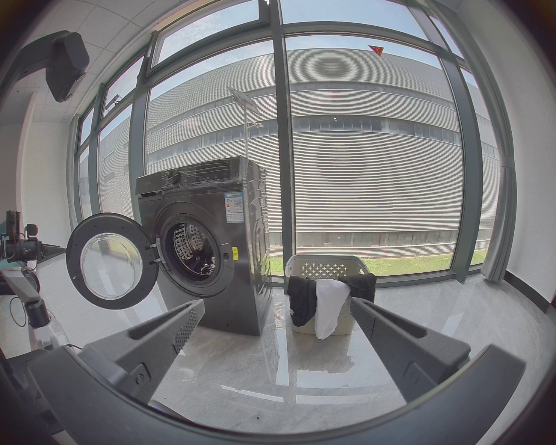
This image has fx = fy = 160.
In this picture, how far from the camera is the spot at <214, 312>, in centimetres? Around 66.5 centimetres
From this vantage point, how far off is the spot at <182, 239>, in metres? Around 0.737 metres
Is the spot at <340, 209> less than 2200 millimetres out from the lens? Yes
